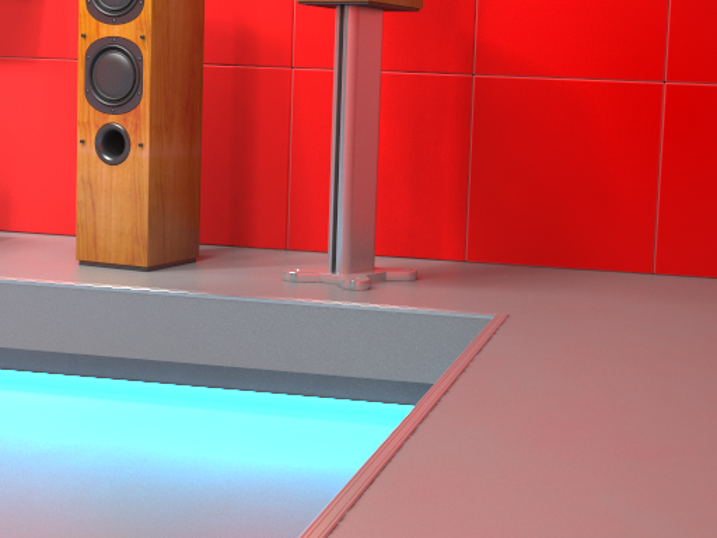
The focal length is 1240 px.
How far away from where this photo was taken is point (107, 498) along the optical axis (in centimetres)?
213

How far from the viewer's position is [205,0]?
11.2ft

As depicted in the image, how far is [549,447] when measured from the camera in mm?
1587

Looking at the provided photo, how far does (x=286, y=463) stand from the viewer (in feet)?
7.70

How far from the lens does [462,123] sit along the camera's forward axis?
3.28 metres

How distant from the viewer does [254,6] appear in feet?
11.1

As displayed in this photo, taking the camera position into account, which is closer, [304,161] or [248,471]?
[248,471]

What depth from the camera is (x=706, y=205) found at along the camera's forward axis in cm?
315

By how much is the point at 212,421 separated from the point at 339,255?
50cm

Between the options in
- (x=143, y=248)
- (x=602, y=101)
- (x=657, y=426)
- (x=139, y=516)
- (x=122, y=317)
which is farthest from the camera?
(x=602, y=101)

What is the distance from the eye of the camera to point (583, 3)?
3161 mm

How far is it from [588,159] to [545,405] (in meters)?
1.52

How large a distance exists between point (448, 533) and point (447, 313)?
129cm

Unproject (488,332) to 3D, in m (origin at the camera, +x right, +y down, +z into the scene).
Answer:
(0.24, 0.12, 2.33)

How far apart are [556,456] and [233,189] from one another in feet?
6.75

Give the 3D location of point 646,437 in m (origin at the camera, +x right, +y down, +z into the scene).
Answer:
(0.38, 0.23, 1.64)

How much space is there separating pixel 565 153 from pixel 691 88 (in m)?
0.36

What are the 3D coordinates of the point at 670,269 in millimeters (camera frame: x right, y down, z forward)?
(812, 2, 3191)

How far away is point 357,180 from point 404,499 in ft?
5.17

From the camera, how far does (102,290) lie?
2.73m

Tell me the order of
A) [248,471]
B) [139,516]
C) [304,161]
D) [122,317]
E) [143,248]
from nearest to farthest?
[139,516] → [248,471] → [122,317] → [143,248] → [304,161]

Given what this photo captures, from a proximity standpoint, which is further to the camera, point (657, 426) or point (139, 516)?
point (139, 516)

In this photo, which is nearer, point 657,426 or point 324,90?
point 657,426
